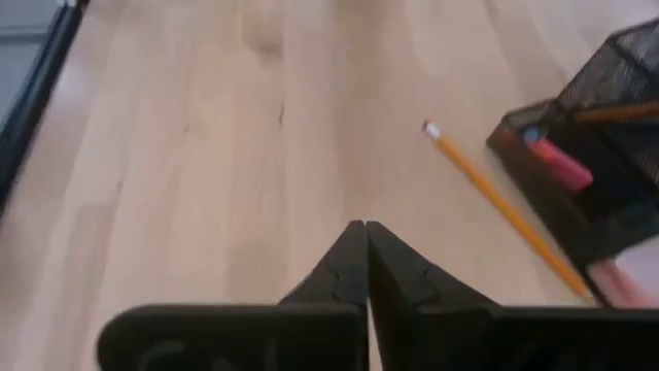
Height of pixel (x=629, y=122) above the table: 67mm
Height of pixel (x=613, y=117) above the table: 62mm
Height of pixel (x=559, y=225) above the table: 17mm
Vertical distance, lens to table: 253mm
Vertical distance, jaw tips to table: 148mm
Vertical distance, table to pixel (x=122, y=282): 0mm
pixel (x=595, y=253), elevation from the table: 25mm
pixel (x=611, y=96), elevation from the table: 73mm
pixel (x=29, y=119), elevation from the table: 0mm
